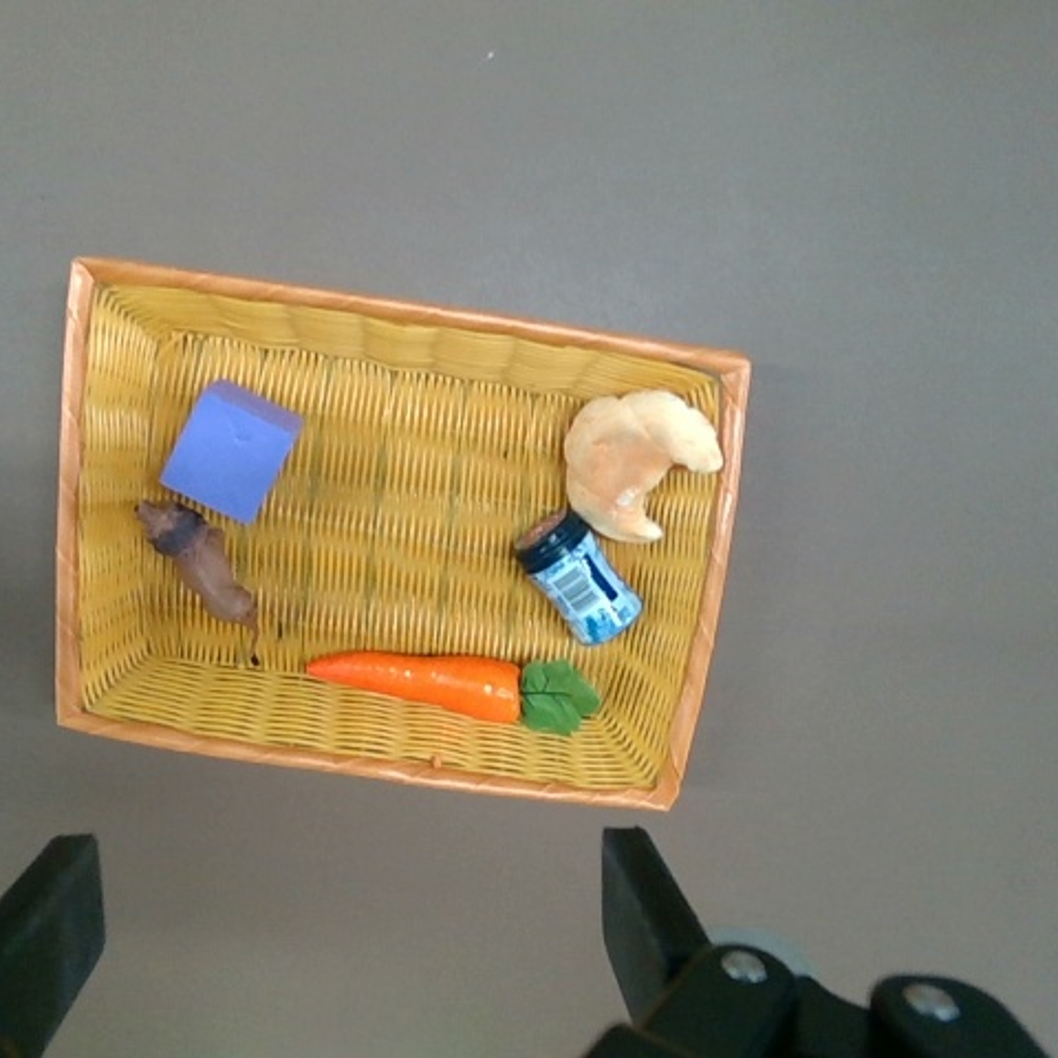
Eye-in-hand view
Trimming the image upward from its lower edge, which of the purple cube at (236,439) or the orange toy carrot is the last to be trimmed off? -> The purple cube
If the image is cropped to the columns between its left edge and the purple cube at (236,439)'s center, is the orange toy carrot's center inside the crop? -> No
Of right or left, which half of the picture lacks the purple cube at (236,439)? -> Right
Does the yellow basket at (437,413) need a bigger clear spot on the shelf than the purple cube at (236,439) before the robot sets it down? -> Yes
